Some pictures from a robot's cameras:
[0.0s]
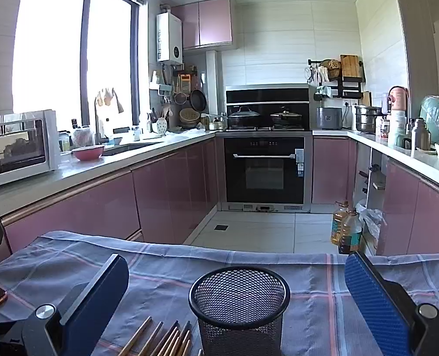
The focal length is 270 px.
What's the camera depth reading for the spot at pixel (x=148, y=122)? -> 2.34 m
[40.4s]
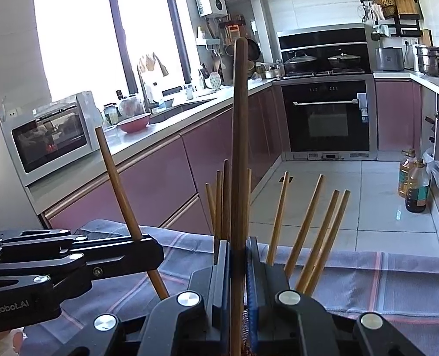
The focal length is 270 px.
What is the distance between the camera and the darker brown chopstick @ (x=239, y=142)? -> 0.10 m
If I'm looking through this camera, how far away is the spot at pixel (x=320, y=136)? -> 2.22 m
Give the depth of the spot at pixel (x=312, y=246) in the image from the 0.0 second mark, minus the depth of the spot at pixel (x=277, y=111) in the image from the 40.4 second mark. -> -0.51 m
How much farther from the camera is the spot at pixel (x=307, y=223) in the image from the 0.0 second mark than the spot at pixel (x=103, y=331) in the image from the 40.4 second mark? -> 2.12 m
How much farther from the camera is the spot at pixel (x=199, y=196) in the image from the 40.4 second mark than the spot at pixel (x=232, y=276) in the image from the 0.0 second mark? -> 1.07 m
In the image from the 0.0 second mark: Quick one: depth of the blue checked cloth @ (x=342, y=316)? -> 0.27 m
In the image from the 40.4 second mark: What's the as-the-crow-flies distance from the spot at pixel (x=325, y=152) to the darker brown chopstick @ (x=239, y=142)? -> 2.36 m
